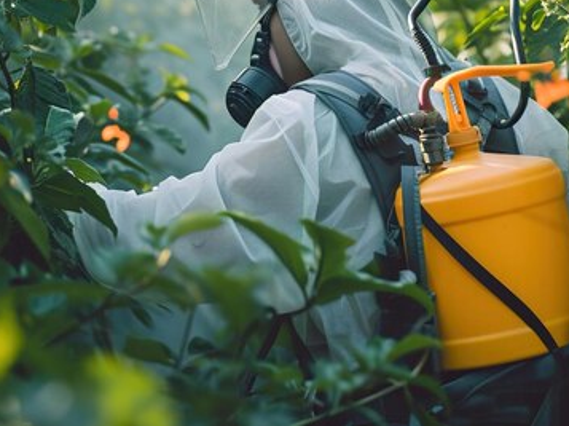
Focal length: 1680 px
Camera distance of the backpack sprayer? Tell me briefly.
Around 187 cm.
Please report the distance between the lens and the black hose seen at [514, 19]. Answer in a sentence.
That's 200 cm.
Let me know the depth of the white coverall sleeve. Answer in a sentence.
It's 206 cm away.
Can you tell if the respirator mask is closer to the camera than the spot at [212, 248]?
no
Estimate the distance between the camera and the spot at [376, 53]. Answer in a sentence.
It's about 224 cm away.
